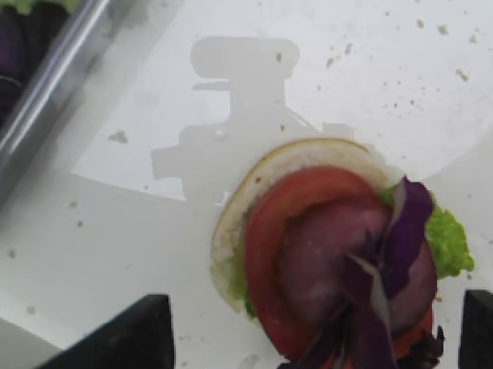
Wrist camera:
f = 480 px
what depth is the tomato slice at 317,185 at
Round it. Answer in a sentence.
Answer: The tomato slice at 317,185 sits 18 centimeters from the camera.
